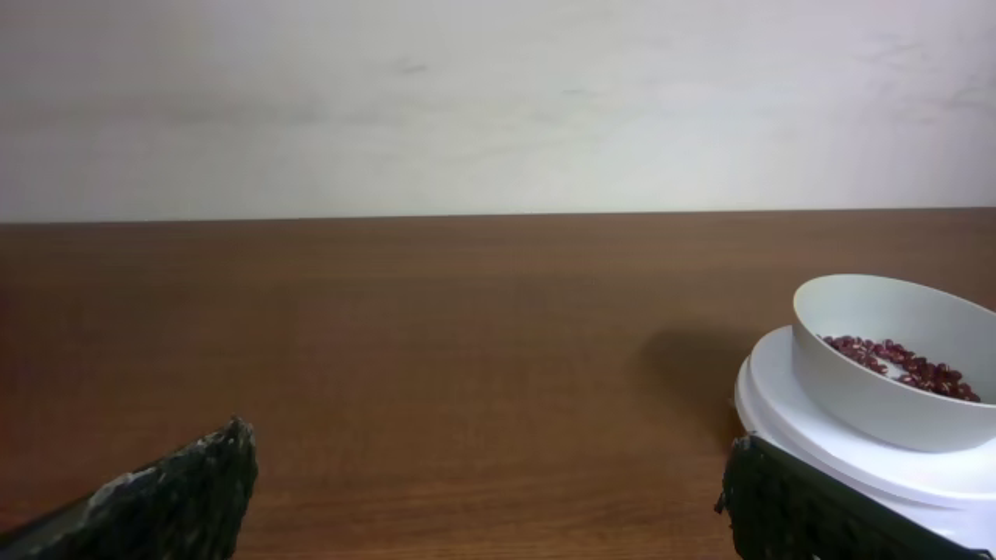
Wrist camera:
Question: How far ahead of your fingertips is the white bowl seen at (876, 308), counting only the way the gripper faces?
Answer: 21.4 cm

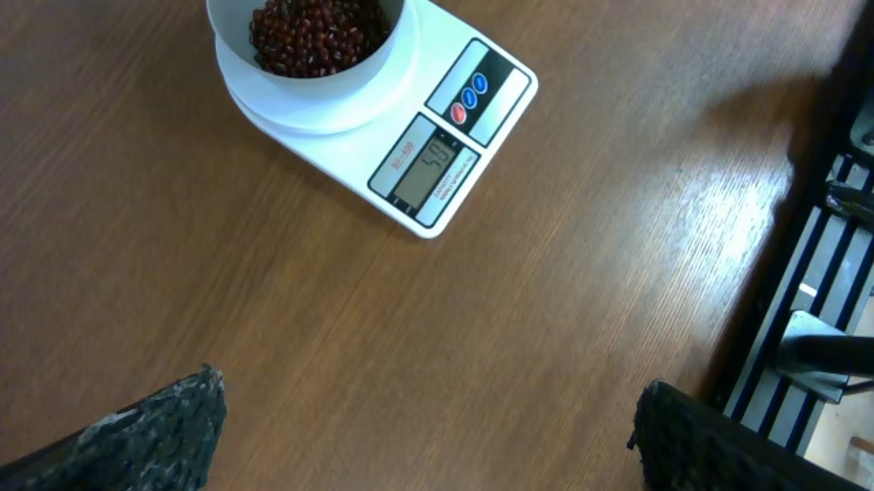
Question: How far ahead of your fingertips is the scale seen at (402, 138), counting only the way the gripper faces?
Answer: 24.8 cm

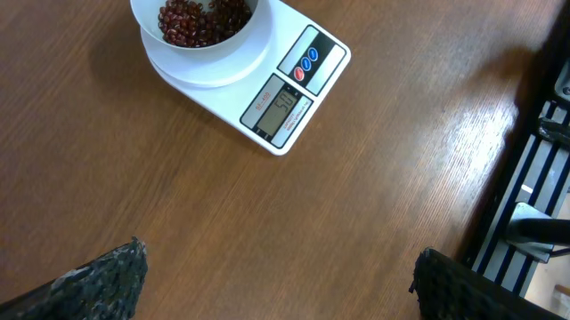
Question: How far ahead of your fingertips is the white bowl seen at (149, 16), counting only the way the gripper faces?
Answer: 23.7 cm

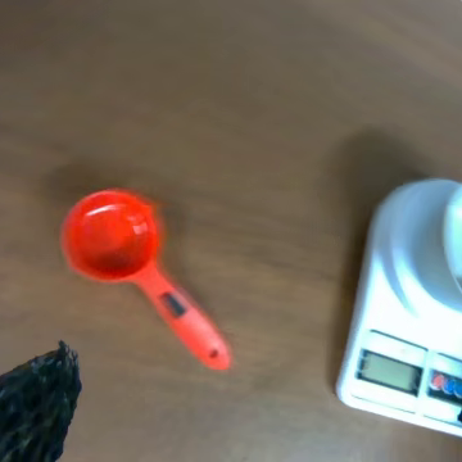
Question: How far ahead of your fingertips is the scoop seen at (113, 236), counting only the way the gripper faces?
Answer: 18.2 cm

